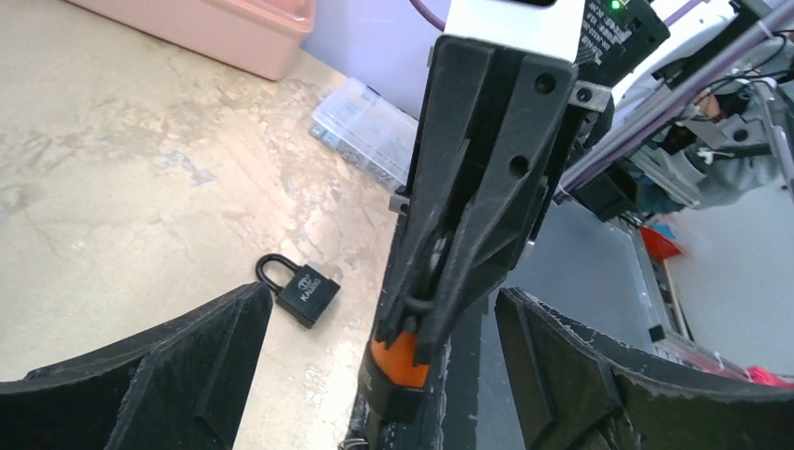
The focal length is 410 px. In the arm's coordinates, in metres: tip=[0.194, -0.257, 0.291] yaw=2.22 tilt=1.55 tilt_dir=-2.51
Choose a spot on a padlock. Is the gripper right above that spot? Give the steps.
Padlock: at (304, 297)
Going straight down, the gripper lands at: (382, 293)
Offset right in the picture ≈ 0.028 m (as if seen from straight overhead; perspective puts the point's pixel left of the landing spot)
Offset up in the picture ≈ 0.137 m
Picture right, in the arm's axes = (cos(yaw), sin(yaw)) = (cos(2.22), sin(2.22)) = (-0.605, 0.797)
Picture up, in the arm's axes = (-sin(yaw), cos(yaw)) = (-0.797, -0.605)
Move = offset right × picture right + offset up × picture up = 0.028 × (-0.605, 0.797) + 0.137 × (-0.797, -0.605) = (-0.126, -0.061) m
New position = tip + move = (0.194, -0.257) + (-0.126, -0.061) = (0.068, -0.318) m
Length of the move = √((-0.126)² + (-0.061)²) = 0.140 m
Lined up (within 0.02 m)? 0.140 ≥ 0.02, so no
